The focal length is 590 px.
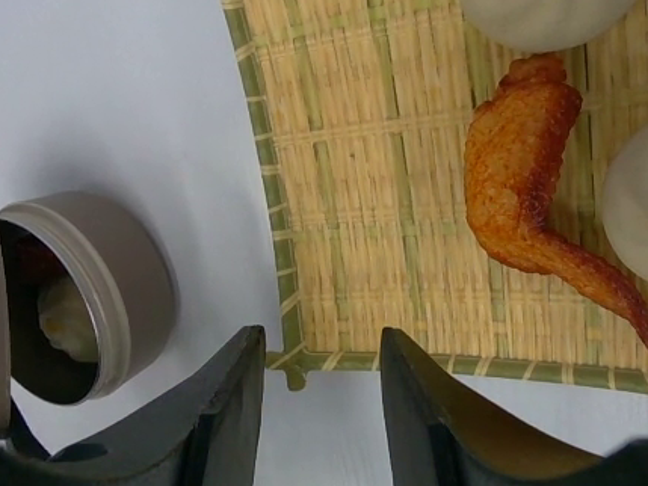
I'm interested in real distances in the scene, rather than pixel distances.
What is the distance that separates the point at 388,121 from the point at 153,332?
0.17 metres

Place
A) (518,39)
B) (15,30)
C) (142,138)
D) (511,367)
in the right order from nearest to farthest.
(518,39) → (511,367) → (142,138) → (15,30)

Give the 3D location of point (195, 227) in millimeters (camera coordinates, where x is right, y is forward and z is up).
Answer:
(-66, 307, 8)

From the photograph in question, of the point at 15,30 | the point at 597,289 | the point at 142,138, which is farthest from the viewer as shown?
the point at 15,30

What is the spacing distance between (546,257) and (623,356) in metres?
0.05

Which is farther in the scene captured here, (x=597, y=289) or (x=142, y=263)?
(x=142, y=263)

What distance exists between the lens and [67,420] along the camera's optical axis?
1.422 feet

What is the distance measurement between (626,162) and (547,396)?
10.8 centimetres

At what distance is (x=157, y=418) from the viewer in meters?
0.09

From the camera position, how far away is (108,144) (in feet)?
1.05

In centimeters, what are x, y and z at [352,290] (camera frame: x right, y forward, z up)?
(1.3, 26.0, -2.1)

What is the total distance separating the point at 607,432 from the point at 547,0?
16.7 centimetres

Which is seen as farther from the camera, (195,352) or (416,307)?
(195,352)

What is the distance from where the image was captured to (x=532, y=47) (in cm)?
18.3

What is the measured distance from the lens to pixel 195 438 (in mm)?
80

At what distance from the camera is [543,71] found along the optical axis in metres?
0.19

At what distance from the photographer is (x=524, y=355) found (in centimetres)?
23.3

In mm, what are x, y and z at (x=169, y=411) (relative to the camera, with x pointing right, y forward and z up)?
(-24, 91, -26)

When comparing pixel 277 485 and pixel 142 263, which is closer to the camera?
pixel 142 263

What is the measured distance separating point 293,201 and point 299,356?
70 mm

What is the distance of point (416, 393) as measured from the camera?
0.10 metres

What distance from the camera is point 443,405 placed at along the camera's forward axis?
0.09 m
